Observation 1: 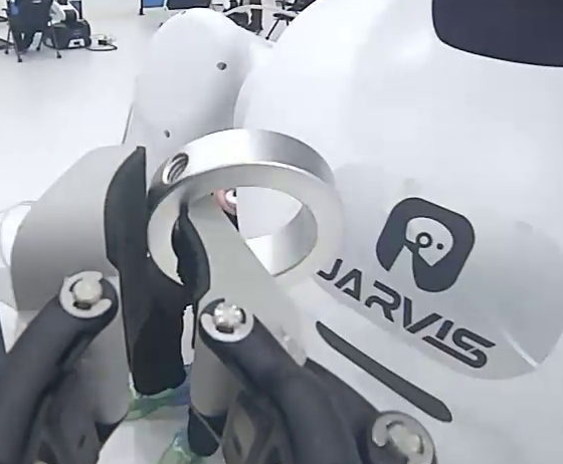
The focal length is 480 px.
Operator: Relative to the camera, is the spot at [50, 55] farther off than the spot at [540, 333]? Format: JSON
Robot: {"estimate": true}
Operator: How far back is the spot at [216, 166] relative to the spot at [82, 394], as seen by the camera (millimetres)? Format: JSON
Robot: {"estimate_mm": 34}
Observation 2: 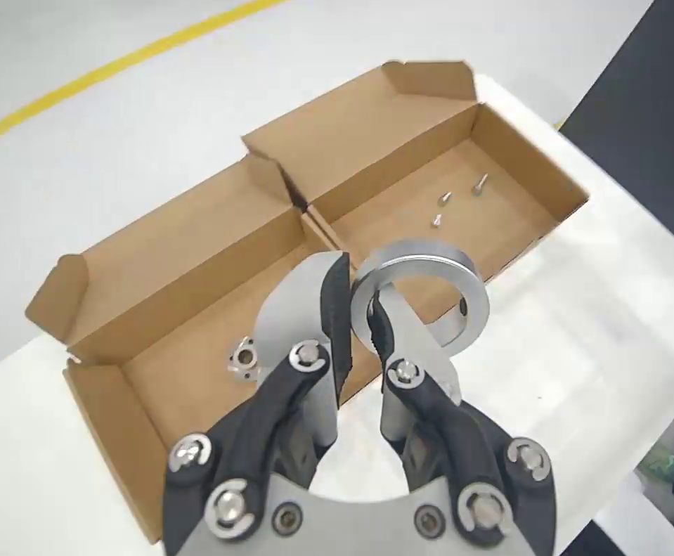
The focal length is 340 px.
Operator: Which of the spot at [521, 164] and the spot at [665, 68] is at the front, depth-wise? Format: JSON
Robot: {"estimate": "spot at [521, 164]"}
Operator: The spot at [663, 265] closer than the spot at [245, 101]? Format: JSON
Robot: {"estimate": true}
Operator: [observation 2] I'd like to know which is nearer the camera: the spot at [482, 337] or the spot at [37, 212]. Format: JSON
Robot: {"estimate": "spot at [482, 337]"}
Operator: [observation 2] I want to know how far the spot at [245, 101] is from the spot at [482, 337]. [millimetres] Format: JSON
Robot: {"estimate_mm": 1573}
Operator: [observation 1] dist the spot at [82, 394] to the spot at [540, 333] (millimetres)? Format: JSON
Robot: {"estimate_mm": 158}
